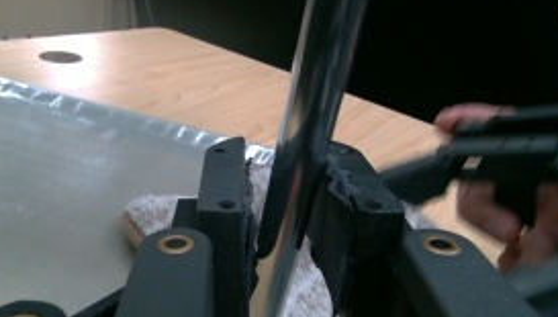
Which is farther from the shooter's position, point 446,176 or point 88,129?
point 88,129

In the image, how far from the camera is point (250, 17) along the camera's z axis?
54.06 inches

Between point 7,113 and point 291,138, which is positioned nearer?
point 291,138

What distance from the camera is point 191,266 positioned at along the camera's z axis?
0.067 meters

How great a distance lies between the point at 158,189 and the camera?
30.6 centimetres

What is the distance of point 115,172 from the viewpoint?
12.33 inches

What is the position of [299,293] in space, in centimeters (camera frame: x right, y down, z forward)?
(1.0, 7.2, 23.9)

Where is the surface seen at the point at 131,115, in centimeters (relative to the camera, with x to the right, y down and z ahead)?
(-13.8, -4.0, 40.6)

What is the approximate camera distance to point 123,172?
12.42 inches

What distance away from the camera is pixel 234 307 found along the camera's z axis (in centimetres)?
8.2

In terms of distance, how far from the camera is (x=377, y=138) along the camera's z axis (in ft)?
1.567

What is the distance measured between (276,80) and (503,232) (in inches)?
16.14

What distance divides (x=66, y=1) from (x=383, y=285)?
76.92 inches

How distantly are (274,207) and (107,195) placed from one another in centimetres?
22.1

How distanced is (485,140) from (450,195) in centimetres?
17.9

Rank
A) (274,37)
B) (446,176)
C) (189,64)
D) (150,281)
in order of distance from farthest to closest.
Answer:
(274,37) > (189,64) > (446,176) > (150,281)

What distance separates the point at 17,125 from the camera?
0.342m

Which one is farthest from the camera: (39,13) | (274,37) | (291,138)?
(39,13)

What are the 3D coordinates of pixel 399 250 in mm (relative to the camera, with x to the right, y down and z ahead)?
(20, 16, 78)

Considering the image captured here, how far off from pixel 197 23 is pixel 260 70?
0.965 metres

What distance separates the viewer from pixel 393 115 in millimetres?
557

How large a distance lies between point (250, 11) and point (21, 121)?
1.107 meters
